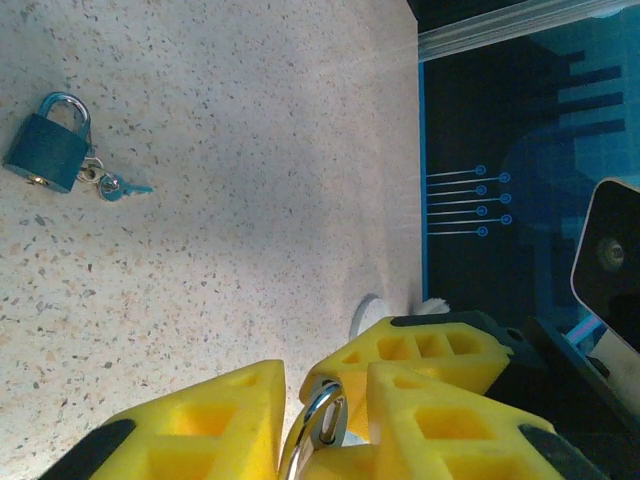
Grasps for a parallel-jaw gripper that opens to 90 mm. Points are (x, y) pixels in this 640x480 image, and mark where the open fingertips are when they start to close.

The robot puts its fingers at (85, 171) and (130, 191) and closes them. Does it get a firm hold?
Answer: No

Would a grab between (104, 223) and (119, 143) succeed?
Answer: Yes

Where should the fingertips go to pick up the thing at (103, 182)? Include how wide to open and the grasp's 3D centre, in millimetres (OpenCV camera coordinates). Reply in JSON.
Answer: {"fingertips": [[94, 231], [126, 137]], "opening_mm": 51, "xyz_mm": [-103, -28, 190]}

